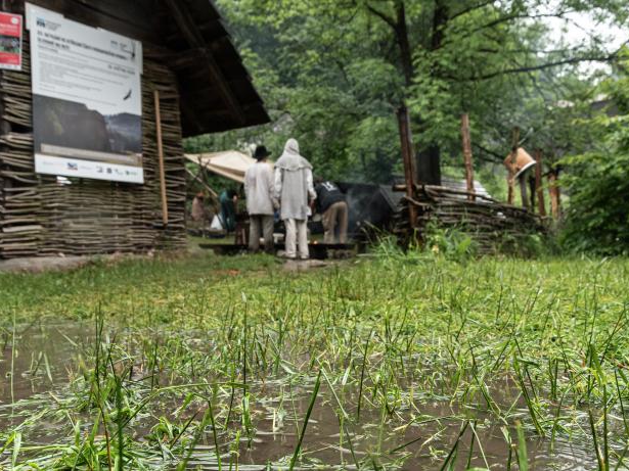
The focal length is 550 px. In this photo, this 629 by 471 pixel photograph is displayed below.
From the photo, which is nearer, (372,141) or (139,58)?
(139,58)

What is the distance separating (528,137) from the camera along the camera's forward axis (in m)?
15.4

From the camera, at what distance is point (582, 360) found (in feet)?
5.95

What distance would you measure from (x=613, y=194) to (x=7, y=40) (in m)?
8.51

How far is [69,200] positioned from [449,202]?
211 inches

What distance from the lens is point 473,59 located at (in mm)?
14138

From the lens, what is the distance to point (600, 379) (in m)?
1.41

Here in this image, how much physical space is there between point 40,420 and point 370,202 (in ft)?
49.8

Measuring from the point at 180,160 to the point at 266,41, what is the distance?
79.4ft

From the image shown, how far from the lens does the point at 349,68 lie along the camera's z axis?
51.2 feet

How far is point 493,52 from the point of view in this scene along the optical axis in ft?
46.8

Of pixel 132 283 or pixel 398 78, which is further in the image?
pixel 398 78

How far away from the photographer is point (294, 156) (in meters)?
9.86

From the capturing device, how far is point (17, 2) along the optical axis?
7.11 metres

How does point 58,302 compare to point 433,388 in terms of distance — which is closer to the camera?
point 433,388

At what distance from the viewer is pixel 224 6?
21925 mm

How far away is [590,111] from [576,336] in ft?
44.6

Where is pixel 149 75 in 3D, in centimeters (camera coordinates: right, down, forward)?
(-274, -267, 908)

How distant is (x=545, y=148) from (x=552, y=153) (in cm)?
34

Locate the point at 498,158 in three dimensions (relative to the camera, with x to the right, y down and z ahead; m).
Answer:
(5.99, -2.50, 18.08)

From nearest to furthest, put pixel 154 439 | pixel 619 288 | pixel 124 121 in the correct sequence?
pixel 154 439 < pixel 619 288 < pixel 124 121

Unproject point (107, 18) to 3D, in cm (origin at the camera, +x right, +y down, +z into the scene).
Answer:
(-319, -334, 840)

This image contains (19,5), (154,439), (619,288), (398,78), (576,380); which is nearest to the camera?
(154,439)
